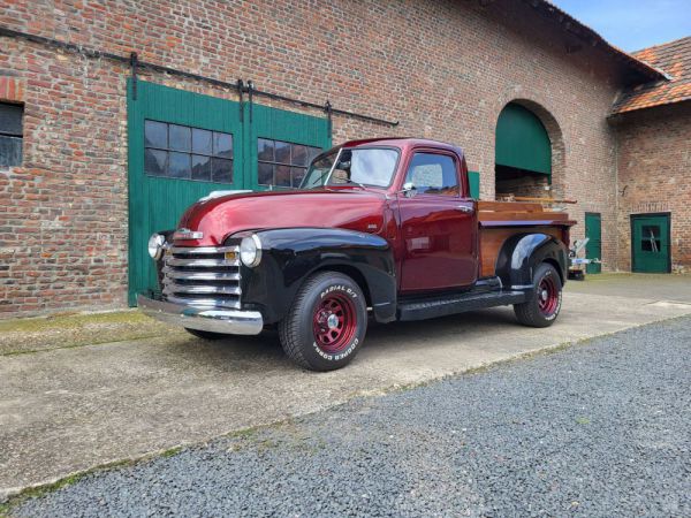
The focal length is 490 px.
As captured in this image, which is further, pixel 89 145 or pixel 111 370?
pixel 89 145

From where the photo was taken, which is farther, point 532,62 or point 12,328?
point 532,62

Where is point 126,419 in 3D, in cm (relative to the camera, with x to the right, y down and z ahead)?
(-120, 88, 268)

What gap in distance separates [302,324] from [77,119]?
488 cm

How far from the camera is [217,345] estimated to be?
4512 millimetres

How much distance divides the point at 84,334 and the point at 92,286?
1526 mm

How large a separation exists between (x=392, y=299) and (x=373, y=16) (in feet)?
25.1

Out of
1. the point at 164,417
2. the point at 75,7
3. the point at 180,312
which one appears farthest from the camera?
the point at 75,7

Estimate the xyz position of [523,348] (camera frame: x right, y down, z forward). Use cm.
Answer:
(162, 81, 444)

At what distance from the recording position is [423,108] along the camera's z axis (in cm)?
1067

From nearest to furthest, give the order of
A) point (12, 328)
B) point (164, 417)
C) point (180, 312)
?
point (164, 417)
point (180, 312)
point (12, 328)

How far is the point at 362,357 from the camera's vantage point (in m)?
4.12

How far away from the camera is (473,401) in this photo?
295 centimetres

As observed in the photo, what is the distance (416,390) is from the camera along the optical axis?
3.18 meters

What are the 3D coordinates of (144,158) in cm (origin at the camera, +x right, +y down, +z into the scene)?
(-283, -142, 689)

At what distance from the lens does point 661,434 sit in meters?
2.45

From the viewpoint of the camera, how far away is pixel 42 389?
3258 millimetres

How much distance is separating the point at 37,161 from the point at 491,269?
5.56 meters

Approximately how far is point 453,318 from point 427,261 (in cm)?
196

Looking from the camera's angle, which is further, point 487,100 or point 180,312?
point 487,100

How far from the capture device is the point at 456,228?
4691 millimetres

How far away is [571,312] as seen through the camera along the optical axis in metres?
6.78

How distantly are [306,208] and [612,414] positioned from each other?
243 cm
